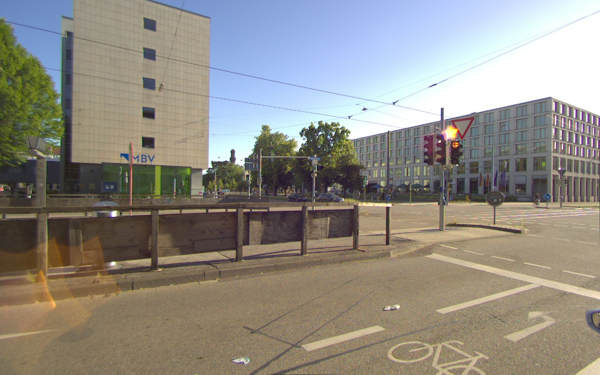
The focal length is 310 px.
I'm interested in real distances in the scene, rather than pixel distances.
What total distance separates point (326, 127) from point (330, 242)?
59.8 m

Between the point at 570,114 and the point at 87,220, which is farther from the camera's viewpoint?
the point at 570,114

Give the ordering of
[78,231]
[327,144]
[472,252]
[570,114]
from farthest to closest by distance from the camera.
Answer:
[570,114] → [327,144] → [472,252] → [78,231]

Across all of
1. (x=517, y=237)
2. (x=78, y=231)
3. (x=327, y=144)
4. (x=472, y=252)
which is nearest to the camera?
(x=78, y=231)

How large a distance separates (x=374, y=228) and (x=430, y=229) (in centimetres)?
192

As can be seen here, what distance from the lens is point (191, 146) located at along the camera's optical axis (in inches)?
1504

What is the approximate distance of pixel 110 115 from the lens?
3386cm

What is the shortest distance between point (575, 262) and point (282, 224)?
6380mm

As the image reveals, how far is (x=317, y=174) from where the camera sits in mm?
66666

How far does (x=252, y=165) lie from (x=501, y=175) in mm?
64600

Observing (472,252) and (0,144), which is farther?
(0,144)

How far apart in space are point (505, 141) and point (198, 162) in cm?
7538

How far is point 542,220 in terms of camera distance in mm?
15506

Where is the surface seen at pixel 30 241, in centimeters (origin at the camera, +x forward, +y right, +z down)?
(427, -377, 69)

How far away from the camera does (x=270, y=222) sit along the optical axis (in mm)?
6133

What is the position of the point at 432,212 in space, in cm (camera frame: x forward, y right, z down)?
(2037, 860, 147)

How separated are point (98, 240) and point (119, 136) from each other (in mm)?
34880

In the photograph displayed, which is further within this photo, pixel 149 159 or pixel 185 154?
pixel 185 154

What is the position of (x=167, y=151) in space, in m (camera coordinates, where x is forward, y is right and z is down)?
(36.82, -16.09, -4.46)

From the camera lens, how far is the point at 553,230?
11.7 m

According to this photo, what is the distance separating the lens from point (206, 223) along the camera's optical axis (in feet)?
18.0

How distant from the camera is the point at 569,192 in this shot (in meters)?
75.6

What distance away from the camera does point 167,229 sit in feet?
17.0
